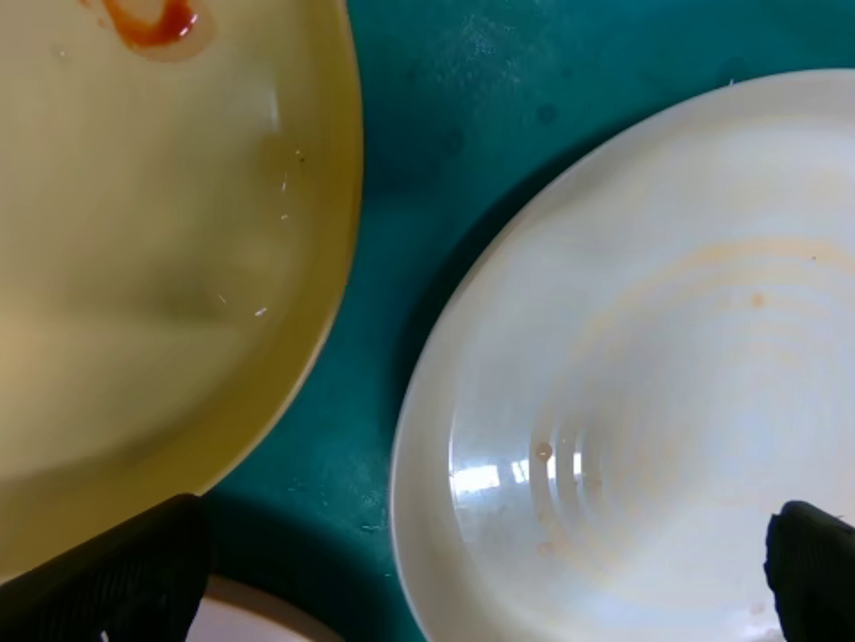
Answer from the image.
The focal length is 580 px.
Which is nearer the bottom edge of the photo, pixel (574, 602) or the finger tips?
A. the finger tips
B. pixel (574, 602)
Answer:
B
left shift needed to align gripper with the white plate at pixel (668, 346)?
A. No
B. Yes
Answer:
A
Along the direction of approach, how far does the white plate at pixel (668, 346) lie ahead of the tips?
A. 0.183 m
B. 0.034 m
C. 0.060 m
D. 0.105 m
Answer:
C
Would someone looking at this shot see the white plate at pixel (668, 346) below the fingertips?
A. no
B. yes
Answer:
A
